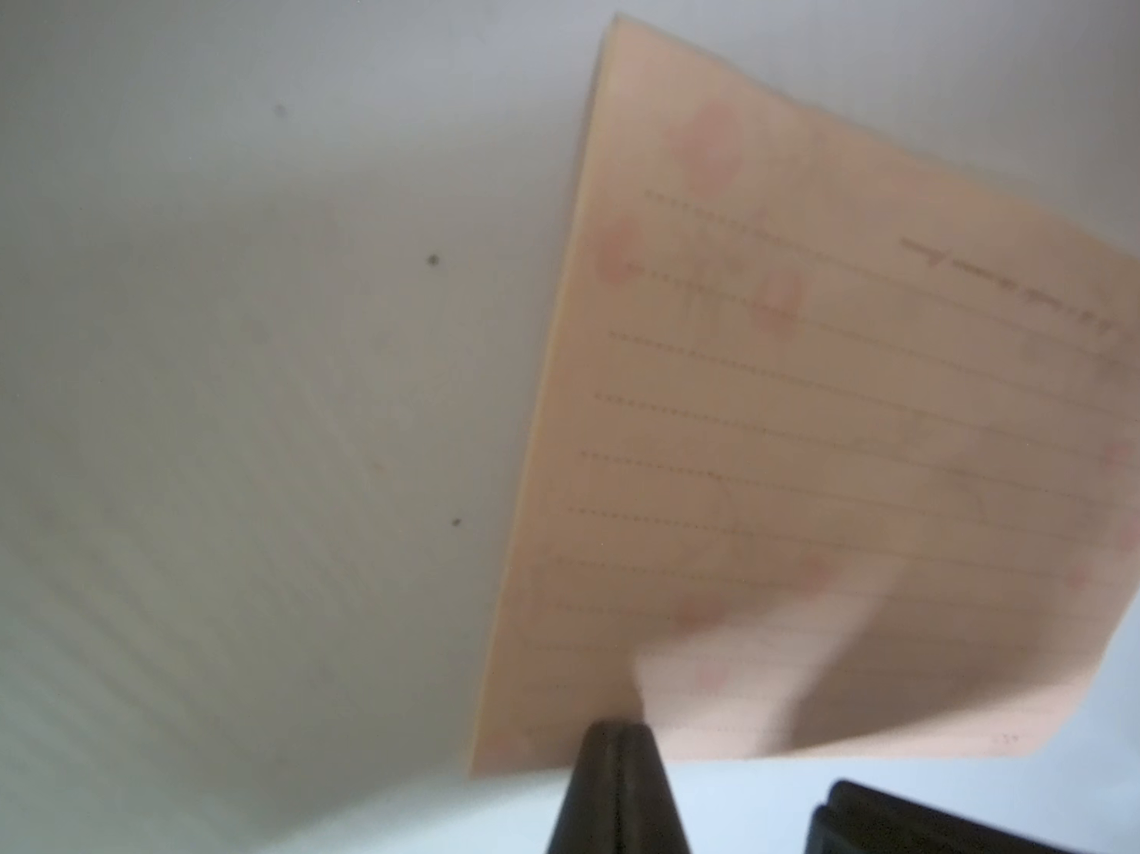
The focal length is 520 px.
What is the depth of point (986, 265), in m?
0.077
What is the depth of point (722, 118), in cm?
6.0
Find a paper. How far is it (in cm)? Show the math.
Location: (885, 417)
Edges: (699, 757), (965, 179)
Size in pixels = sqrt((965 - 699)^2 + (757 - 179)^2) = 636 px
Physical size: about 10.0 cm
Distance from the camera = focal length * physical size / size in pixels = 520 * 10.0 / 636 = 8.2 cm
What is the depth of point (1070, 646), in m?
0.124
